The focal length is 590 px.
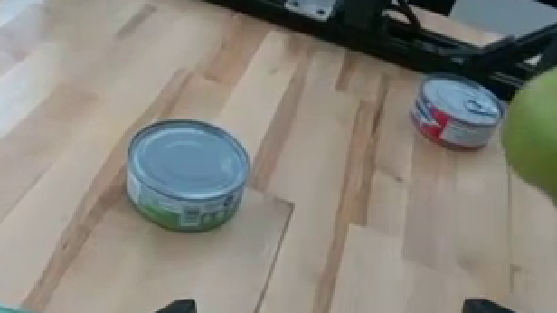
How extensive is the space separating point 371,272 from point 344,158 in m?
0.128

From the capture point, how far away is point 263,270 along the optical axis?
1.285 ft

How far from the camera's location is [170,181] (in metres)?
0.393

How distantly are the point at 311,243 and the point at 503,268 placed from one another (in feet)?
0.508

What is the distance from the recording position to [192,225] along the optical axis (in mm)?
399

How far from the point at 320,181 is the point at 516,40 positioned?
1.004 feet

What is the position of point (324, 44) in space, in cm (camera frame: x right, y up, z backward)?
(5.2, 12.3, -66.9)

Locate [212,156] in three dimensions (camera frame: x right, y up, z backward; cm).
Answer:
(-4.7, -0.1, -42.0)

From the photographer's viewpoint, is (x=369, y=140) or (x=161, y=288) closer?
(x=161, y=288)

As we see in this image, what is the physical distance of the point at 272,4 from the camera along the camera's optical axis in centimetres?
67.5

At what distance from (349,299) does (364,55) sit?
35.5 centimetres

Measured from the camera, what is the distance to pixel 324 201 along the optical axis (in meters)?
0.462

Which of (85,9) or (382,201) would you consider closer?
(382,201)

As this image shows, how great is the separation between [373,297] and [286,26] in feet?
1.234

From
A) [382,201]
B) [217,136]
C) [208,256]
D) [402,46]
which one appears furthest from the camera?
[402,46]

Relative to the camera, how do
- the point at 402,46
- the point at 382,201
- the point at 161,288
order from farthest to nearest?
the point at 402,46 → the point at 382,201 → the point at 161,288

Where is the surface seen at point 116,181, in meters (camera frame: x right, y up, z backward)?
(-0.117, -0.019, -0.426)

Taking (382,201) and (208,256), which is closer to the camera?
(208,256)

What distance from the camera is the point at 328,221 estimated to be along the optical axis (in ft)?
1.455

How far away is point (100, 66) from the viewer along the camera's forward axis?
21.17 inches

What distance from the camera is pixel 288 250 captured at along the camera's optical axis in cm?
41.2

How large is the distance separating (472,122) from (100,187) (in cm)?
33.9

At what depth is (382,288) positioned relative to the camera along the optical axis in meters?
0.403
